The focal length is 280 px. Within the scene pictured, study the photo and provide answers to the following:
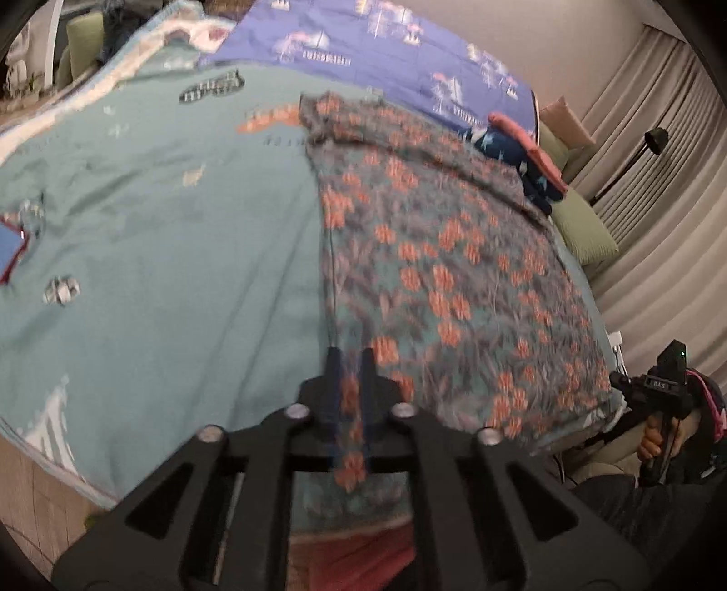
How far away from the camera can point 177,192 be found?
236 mm

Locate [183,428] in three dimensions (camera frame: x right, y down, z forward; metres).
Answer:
(-0.089, 0.075, 0.114)

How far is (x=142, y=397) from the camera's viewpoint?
118 millimetres

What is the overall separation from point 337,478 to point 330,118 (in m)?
0.359

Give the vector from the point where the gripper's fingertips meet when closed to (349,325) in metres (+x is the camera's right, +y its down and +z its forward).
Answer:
(-0.001, -0.013, 0.025)

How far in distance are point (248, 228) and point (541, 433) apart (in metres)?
0.282

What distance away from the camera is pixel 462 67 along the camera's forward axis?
0.928 m

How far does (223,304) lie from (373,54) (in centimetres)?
111.2

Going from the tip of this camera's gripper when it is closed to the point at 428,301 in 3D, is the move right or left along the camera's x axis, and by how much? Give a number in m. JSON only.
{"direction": "right", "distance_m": 0.052}

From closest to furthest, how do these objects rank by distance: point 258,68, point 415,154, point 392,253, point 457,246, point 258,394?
point 258,394
point 392,253
point 457,246
point 415,154
point 258,68

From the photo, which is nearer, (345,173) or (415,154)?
(345,173)

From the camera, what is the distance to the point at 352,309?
163 millimetres

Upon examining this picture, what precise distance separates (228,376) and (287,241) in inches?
4.05

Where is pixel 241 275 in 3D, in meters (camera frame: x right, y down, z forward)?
(-0.074, -0.008, 0.176)

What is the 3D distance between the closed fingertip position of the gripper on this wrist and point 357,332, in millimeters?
27

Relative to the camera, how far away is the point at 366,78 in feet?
2.376

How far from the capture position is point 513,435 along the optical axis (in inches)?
5.91

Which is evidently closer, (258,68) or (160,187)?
(160,187)

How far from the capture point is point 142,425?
0.108 metres

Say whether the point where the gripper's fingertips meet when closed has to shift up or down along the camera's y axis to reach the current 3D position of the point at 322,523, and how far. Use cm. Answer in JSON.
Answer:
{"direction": "down", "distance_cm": 8.5}

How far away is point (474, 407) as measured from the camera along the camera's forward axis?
0.509 ft

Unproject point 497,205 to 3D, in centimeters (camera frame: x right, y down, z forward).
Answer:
(21.8, -12.2, 36.5)

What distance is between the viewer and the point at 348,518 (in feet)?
0.351

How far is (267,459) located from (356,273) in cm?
13.8

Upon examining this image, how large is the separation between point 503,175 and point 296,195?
476 millimetres

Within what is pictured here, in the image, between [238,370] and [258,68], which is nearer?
[238,370]

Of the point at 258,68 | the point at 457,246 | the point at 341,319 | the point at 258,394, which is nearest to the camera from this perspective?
the point at 258,394
